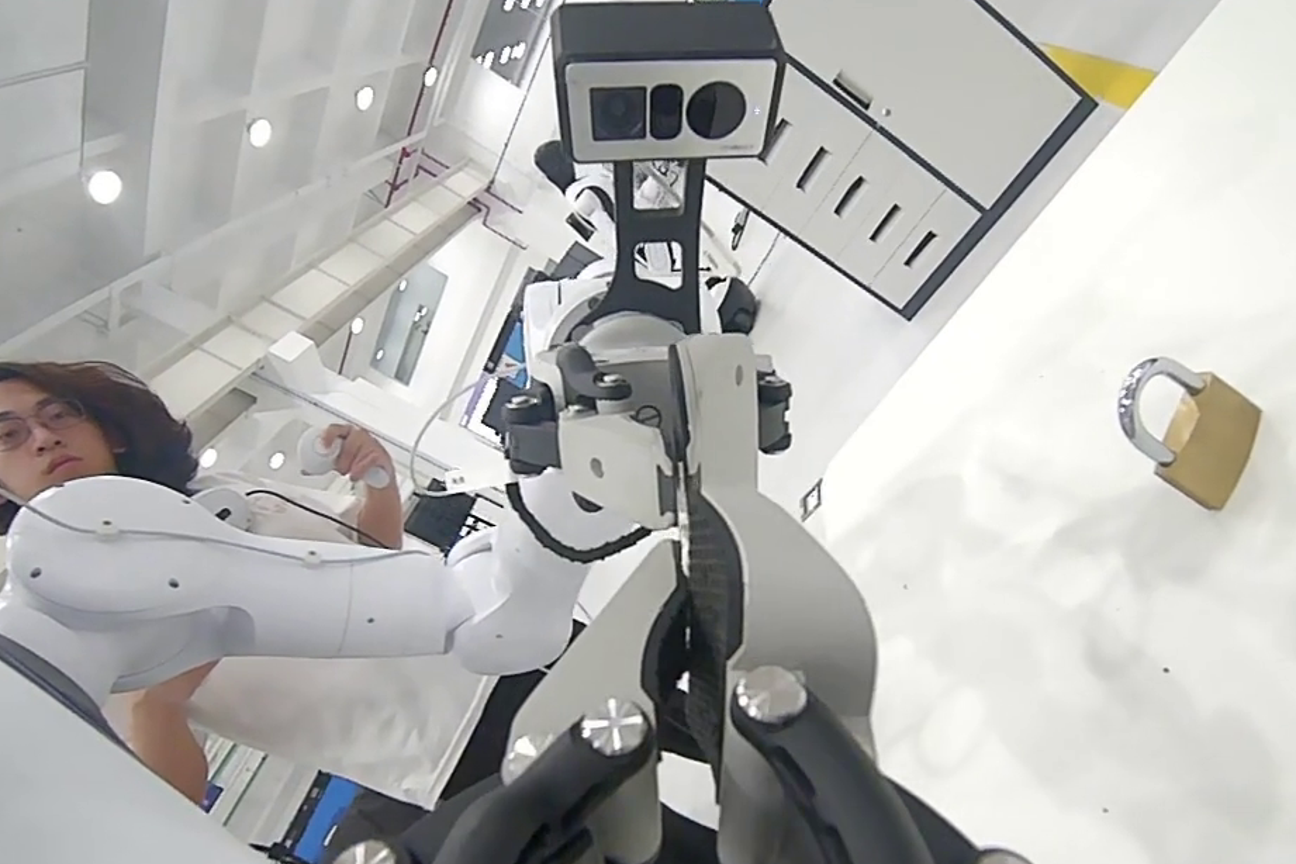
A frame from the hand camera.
In this image, is the lock at 1196,434 narrower than 1 in? Answer in JSON.
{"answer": false}
How far does the camera sit from the lock at 1196,434 in inches? Answer in JSON.
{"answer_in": 9.9}
